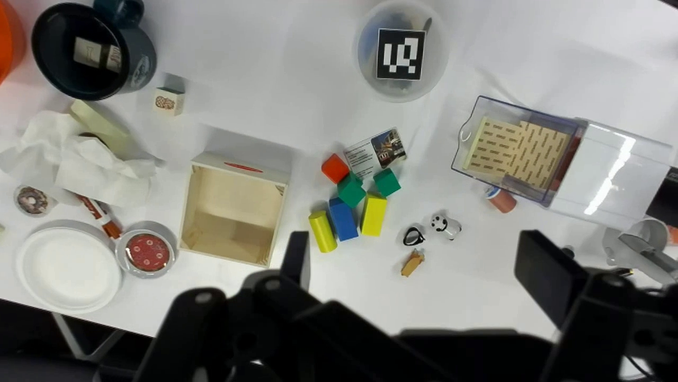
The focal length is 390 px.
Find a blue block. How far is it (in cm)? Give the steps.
Pixel: (340, 210)
Endpoints: (336, 198), (348, 239)
Size in the image = √((348 - 336)² + (239 - 198)²) = 43 px
True size ≈ 6.6 cm
Depth = focal length · true size / size in the image = 390 · 6.6 / 43 = 59.9 cm
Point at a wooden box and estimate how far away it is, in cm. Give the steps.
Pixel: (236, 189)
Endpoints: (185, 199), (279, 220)
Size in the image = √((279 - 185)² + (220 - 199)²) = 96 px
True size ≈ 14.0 cm
Depth = focal length · true size / size in the image = 390 · 14.0 / 96 = 56.9 cm
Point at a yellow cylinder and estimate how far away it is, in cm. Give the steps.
Pixel: (319, 220)
Endpoints: (316, 212), (329, 251)
Size in the image = √((329 - 316)² + (251 - 212)²) = 41 px
True size ≈ 6.5 cm
Depth = focal length · true size / size in the image = 390 · 6.5 / 41 = 61.8 cm
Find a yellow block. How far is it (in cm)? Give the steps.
Pixel: (375, 202)
Endpoints: (370, 235), (376, 196)
Size in the image = √((376 - 370)² + (235 - 196)²) = 39 px
True size ≈ 6.2 cm
Depth = focal length · true size / size in the image = 390 · 6.2 / 39 = 62.0 cm
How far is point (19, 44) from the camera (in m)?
0.495
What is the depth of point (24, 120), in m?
0.539
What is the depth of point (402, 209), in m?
0.613
